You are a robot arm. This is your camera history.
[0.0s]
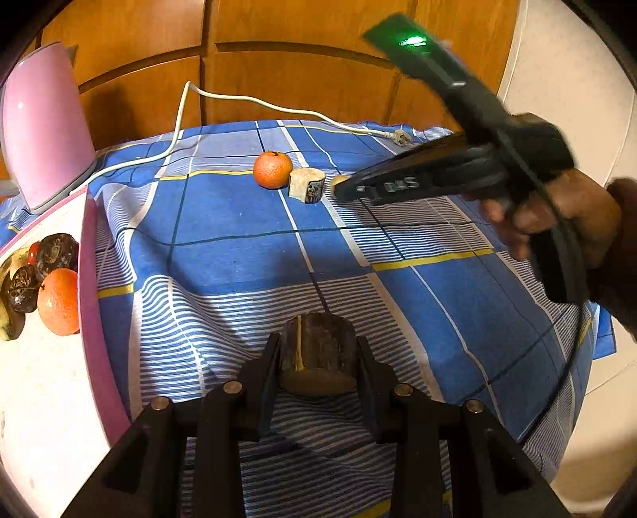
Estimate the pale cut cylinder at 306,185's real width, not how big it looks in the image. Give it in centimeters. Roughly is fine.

Close to 3 centimetres.

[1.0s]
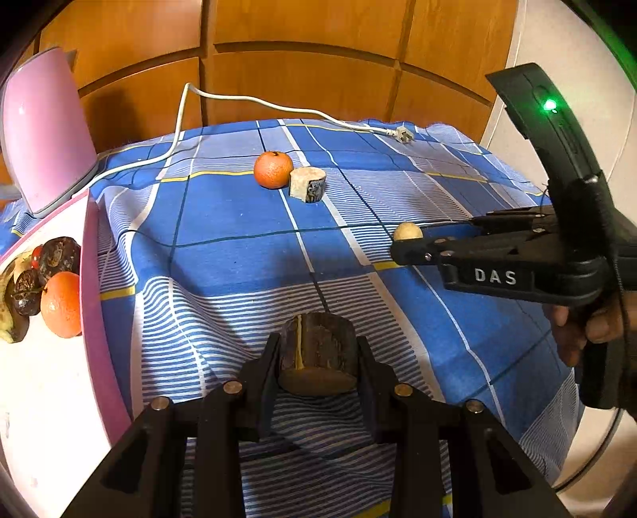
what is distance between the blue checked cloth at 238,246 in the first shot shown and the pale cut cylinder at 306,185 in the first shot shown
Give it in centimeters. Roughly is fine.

8 centimetres

